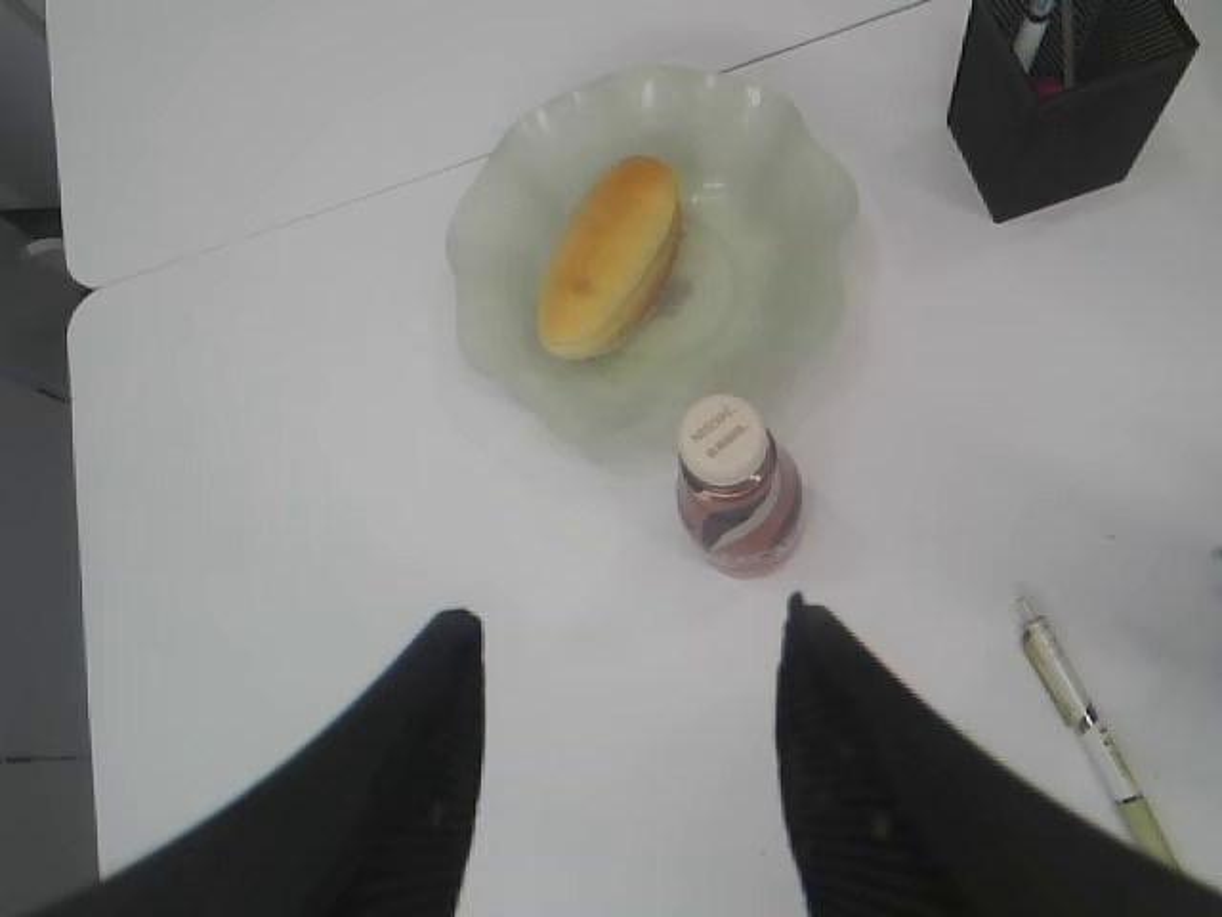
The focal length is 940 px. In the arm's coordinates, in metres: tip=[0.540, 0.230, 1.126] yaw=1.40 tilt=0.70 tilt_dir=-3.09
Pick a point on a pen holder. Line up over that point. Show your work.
Pen holder: pixel (1037, 151)
Where the gripper would land: (758, 719)
Error right in the image ≈ 0.146 m
Error up in the image ≈ 0.261 m
Image right, in the arm's axes = (cos(yaw), sin(yaw)) = (cos(1.40), sin(1.40)) = (0.170, 0.985)
Image up, in the arm's axes = (-sin(yaw), cos(yaw)) = (-0.985, 0.170)
Move = error right · image right + error up · image up = 0.146 · (0.170, 0.985) + 0.261 · (-0.985, 0.170) = (-0.232, 0.188) m
Target = tip + move = (0.540, 0.230) + (-0.232, 0.188) = (0.308, 0.418) m
Distance to move = √((-0.232)² + 0.188²) = 0.299 m
Lined up to begin with (within 0.02 m)? 0.299 ≥ 0.02, so no
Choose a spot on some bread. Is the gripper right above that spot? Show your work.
Bread: pixel (613, 258)
Where the gripper would land: (758, 719)
Error right in the image ≈ -0.061 m
Error up in the image ≈ 0.225 m
Image right, in the arm's axes = (cos(yaw), sin(yaw)) = (cos(1.40), sin(1.40)) = (0.170, 0.985)
Image up, in the arm's axes = (-sin(yaw), cos(yaw)) = (-0.985, 0.170)
Move = error right · image right + error up · image up = -0.061 · (0.170, 0.985) + 0.225 · (-0.985, 0.170) = (-0.232, -0.022) m
Target = tip + move = (0.540, 0.230) + (-0.232, -0.022) = (0.308, 0.208) m
Distance to move = √((-0.232)² + (-0.022)²) = 0.233 m
Lined up (within 0.02 m)? 0.233 ≥ 0.02, so no
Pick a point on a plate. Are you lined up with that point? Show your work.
Plate: pixel (766, 195)
Where the gripper would land: (758, 719)
Error right in the image ≈ 0.017 m
Error up in the image ≈ 0.278 m
Image right, in the arm's axes = (cos(yaw), sin(yaw)) = (cos(1.40), sin(1.40)) = (0.170, 0.985)
Image up, in the arm's axes = (-sin(yaw), cos(yaw)) = (-0.985, 0.170)
Move = error right · image right + error up · image up = 0.017 · (0.170, 0.985) + 0.278 · (-0.985, 0.170) = (-0.271, 0.064) m
Target = tip + move = (0.540, 0.230) + (-0.271, 0.064) = (0.269, 0.294) m
Distance to move = √((-0.271)² + 0.064²) = 0.278 m
Lined up (within 0.02 m)? 0.278 ≥ 0.02, so no
